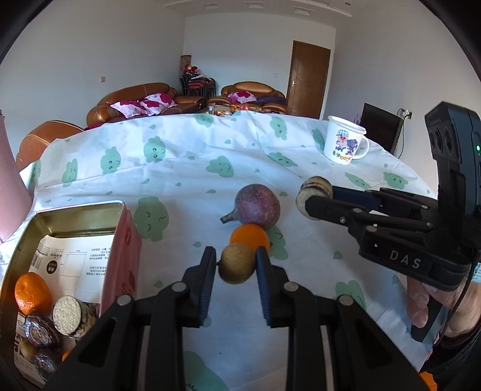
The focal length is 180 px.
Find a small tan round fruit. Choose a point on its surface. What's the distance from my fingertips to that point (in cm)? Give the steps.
Where the fingertips would meet: pixel (235, 253), depth ≈ 13.1 cm
Small tan round fruit: pixel (237, 258), depth ≈ 10.8 cm
Ahead = object depth - fingertip depth = 10.8 - 13.1 = -2.3 cm
Right of the fingertips ≈ 0.2 cm
Down from the fingertips ≈ -0.3 cm
Total distance = sqrt(ahead^2 + right^2 + down^2) = sqrt((-2.3)^2 + 0.2^2 + (-0.3)^2) = 2.3 cm
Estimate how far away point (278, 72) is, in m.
3.240
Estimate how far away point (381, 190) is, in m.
0.143
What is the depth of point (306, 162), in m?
0.347
